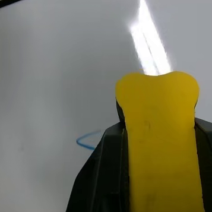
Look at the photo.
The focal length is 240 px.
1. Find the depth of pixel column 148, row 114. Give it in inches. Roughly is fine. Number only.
3
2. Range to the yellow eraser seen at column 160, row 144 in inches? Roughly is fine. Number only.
3
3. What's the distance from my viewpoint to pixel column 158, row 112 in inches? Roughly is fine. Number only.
3
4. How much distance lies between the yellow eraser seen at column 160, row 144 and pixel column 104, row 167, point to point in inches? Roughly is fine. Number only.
1
